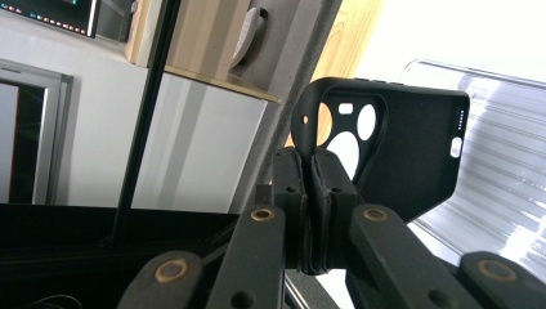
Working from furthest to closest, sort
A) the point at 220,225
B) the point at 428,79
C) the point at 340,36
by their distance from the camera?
the point at 220,225 → the point at 340,36 → the point at 428,79

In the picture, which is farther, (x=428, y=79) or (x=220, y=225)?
(x=220, y=225)

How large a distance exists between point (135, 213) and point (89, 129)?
38.5cm

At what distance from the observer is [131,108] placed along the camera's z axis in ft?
3.789

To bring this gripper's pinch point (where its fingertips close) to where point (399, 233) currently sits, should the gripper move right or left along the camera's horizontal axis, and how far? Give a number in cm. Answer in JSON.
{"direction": "right", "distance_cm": 1.9}

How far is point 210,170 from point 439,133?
138.5 centimetres

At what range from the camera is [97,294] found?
1.028 m

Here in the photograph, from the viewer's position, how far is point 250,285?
5.1cm

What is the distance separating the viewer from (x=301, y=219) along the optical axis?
0.265 ft

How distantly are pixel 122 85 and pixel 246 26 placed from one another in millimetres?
902

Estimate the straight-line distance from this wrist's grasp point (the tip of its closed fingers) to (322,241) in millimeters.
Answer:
37

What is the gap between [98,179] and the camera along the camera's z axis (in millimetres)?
1211

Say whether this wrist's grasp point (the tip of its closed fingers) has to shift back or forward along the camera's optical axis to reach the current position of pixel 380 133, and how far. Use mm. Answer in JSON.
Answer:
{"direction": "forward", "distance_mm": 26}

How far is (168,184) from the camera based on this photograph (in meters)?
1.393

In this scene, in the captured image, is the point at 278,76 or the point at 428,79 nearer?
the point at 428,79

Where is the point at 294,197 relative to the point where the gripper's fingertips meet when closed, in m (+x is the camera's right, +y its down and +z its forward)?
(-0.004, 0.005, -0.034)

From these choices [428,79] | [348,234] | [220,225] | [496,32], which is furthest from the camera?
[220,225]

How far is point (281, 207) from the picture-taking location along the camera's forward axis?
80mm

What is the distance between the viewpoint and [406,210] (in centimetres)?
16.5

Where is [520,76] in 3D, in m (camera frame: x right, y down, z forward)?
(0.183, -0.058, 0.206)

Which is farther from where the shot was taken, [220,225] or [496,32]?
[220,225]

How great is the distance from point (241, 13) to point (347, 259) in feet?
4.460

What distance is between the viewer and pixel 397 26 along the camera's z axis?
29.4cm

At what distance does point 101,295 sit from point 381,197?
1237mm

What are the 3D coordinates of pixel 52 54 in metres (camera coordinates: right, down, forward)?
(-0.770, -0.345, 0.960)

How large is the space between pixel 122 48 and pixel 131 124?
15.65 inches

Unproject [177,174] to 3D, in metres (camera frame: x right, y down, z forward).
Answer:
(-0.483, 0.101, 1.391)
